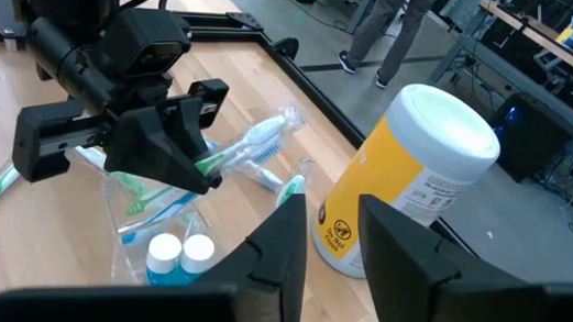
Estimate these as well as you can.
Estimate the camera's range to the point at (491, 186).
[1] 2.48 metres
[2] 1.19 metres
[3] 0.57 metres
1
Estimate the camera's range to the point at (209, 178).
[1] 0.17 metres
[2] 0.46 metres
[3] 0.28 metres
[4] 0.11 metres
3
Estimate the camera's range to the point at (527, 141).
[1] 2.64 metres
[2] 4.26 metres
[3] 6.89 metres
1
